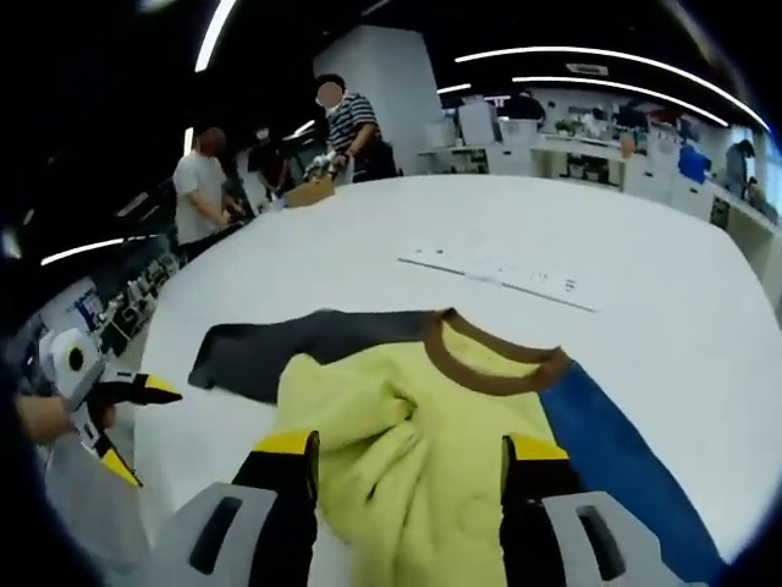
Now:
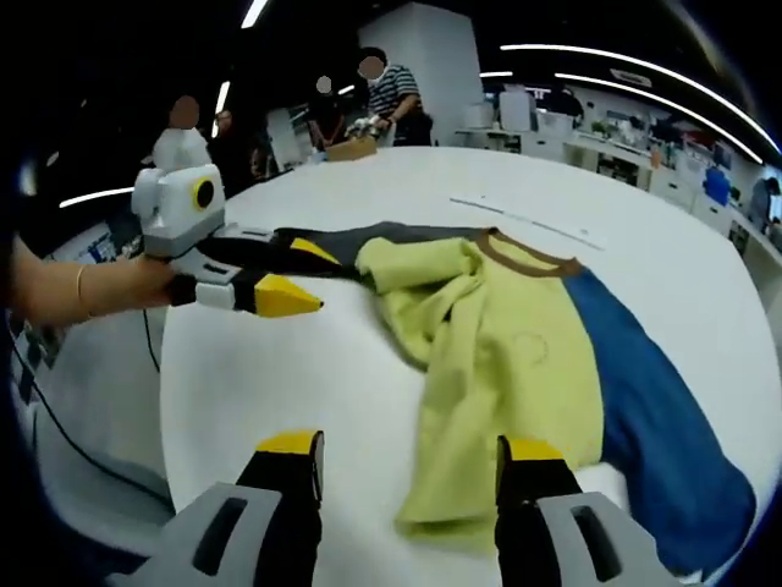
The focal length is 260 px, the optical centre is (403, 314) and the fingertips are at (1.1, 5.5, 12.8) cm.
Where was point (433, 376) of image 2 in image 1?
[357, 565]
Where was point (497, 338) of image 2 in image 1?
[434, 522]
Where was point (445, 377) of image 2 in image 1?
[367, 573]
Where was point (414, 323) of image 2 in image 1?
[335, 501]
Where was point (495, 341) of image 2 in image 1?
[429, 531]
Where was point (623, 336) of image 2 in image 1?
[620, 468]
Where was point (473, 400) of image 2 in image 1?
out of view
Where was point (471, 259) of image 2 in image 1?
[404, 402]
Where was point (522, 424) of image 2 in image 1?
out of view
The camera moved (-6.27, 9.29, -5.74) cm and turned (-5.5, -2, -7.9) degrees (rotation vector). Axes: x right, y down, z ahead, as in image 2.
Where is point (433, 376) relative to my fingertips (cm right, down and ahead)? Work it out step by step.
Match in image 1: (357, 565)
Lens distortion: too large to triangulate
Estimated depth ≈ 17.2 cm
Right of the camera = (x - centre x) * depth / focal length = (433 - 403) * 17.2 / 260 = 2.0 cm
Down from the camera = (y - centre y) * depth / focal length = (376 - 314) * 17.2 / 260 = 4.1 cm
Offset = (right, down, depth) - fingertips = (2.0, 4.1, 17.2) - (1.1, 5.5, 12.8) = (0.9, -1.4, 4.4) cm
Between the fingers? no
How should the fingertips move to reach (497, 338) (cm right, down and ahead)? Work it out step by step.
Match in image 1: (434, 522)
Lens distortion: too large to triangulate
Estimated depth ≈ 17.2 cm
Right of the camera ≈ 6.6 cm
Down from the camera ≈ 1.7 cm
Offset = (right, down, depth) - fingertips = (6.6, 1.7, 17.2) - (1.1, 5.5, 12.8) = (5.5, -3.8, 4.4) cm
Between the fingers? no
